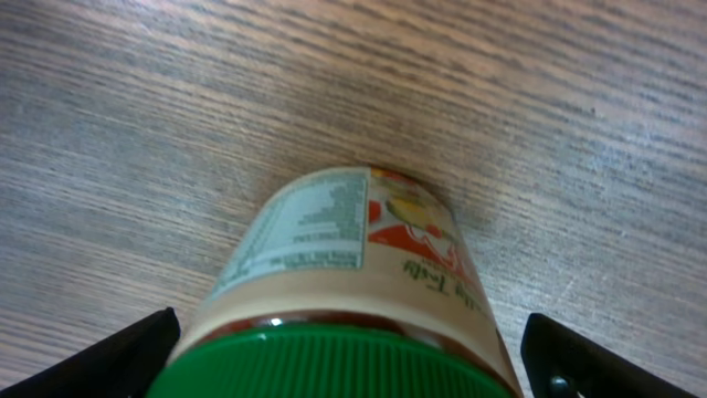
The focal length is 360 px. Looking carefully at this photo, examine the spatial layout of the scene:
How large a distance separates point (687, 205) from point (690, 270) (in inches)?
0.96

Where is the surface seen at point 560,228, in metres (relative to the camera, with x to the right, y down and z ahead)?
(0.063, 0.009, 0.107)

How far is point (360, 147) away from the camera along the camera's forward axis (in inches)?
3.96

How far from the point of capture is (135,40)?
0.303 ft

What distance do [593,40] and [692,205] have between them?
2.27 inches

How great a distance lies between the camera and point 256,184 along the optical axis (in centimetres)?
10.8

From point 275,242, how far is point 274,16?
5.5cm

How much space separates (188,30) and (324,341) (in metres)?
0.08

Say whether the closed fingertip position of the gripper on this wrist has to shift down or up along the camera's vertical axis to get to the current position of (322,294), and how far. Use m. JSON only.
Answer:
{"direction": "up", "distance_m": 0.019}

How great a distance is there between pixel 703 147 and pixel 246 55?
0.12 metres

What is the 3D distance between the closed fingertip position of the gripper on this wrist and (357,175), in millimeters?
41

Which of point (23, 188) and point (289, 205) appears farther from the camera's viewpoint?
point (23, 188)

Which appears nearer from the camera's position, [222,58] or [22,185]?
[222,58]

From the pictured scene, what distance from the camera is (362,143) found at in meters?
0.10

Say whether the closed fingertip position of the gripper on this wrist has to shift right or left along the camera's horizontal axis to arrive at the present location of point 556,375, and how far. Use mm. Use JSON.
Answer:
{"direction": "right", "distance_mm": 46}

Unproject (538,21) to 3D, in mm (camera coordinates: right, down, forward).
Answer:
(44, -42, 84)

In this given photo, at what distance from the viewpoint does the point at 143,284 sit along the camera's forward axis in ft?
0.43

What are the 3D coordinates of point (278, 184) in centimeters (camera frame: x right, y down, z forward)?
(-2.1, -0.4, 10.8)

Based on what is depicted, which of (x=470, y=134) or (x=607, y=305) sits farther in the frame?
(x=607, y=305)

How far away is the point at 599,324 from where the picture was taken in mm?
122

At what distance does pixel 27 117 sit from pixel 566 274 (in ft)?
0.56

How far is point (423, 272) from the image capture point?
0.07 m

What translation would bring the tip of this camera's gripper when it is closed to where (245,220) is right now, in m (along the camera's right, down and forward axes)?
(-0.033, -0.028, 0.020)

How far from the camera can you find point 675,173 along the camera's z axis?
3.82 inches

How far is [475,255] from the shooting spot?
0.374ft
